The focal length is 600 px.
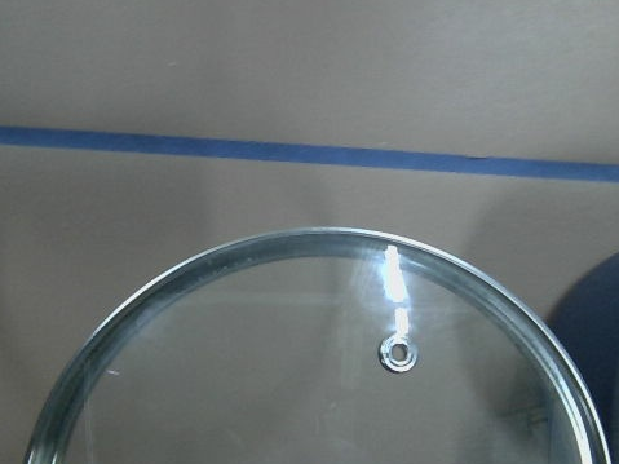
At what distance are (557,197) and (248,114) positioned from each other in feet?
0.571

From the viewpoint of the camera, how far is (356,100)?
0.328 meters

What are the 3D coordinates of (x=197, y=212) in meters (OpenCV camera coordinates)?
(-0.059, -0.010, 0.318)

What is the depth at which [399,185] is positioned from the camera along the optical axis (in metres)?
0.327

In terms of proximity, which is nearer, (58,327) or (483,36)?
(58,327)

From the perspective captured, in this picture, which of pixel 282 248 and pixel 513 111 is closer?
pixel 282 248

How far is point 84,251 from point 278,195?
0.106 meters

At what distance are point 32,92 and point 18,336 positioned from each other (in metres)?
0.128

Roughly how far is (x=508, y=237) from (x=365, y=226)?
79 millimetres

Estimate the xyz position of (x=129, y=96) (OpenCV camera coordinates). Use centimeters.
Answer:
(-9.5, -7.2, 31.9)

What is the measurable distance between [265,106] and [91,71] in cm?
9.3

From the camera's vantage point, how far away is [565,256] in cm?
33.1

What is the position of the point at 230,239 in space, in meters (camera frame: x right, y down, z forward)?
(-0.042, 0.004, 0.319)

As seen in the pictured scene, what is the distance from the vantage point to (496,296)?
21.1cm

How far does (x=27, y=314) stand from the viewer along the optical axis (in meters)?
0.309

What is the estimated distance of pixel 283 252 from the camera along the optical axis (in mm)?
213

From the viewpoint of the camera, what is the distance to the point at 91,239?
31.3cm

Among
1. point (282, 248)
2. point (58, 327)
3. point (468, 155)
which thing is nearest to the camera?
point (282, 248)

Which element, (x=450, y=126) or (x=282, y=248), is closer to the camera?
(x=282, y=248)

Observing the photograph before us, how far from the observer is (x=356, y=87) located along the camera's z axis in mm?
328

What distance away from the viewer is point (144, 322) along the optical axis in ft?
0.671

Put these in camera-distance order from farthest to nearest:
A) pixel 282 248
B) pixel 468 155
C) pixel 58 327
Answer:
pixel 468 155 → pixel 58 327 → pixel 282 248

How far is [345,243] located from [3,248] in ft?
0.649
